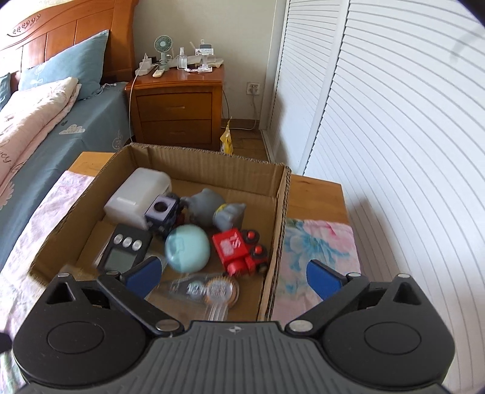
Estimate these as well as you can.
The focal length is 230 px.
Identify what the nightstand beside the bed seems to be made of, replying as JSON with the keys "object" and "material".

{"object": "nightstand", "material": "wood"}

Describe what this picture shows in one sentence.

A black gripper with blue-tipped fingers is in front of an open cardboard box of assorted small objects, in a bedroom with a bed, a wooden nightstand and a white louvered door.

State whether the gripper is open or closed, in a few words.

It is open.

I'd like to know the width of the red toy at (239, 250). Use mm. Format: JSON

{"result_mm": 46}

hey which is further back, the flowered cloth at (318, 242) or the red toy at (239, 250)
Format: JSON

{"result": "flowered cloth"}

